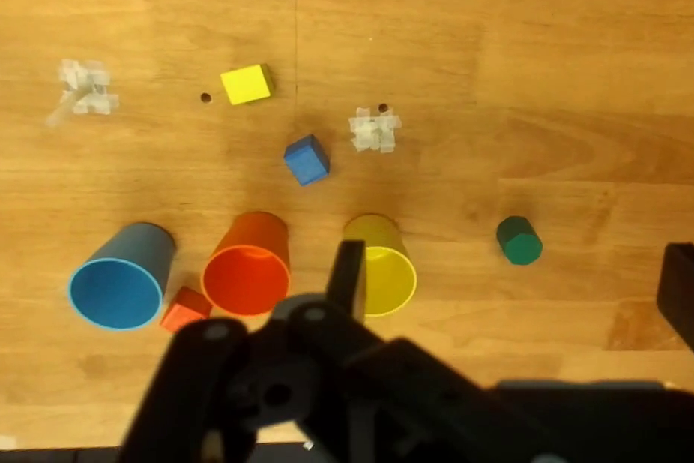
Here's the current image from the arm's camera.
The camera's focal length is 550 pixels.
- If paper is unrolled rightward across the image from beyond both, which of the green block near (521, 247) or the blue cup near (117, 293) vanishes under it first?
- the blue cup
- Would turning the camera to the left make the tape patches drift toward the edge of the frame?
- no
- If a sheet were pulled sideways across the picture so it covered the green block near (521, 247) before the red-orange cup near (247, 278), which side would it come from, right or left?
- right
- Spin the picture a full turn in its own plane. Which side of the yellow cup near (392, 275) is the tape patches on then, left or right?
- left
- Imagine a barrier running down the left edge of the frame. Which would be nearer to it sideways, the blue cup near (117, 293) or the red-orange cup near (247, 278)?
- the blue cup
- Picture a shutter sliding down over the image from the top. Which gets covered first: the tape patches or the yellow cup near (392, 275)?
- the tape patches
